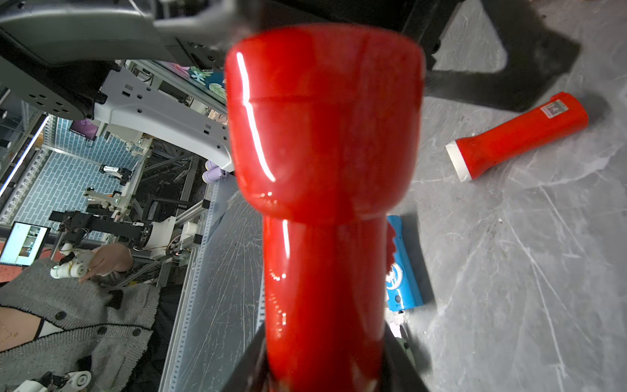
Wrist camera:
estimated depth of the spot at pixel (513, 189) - 25.3 centimeters
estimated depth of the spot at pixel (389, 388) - 6.0 centimeters
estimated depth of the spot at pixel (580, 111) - 21.5 centimeters
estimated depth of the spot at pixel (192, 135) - 37.6 centimeters
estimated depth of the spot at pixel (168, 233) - 106.9 centimeters
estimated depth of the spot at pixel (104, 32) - 18.2 centimeters
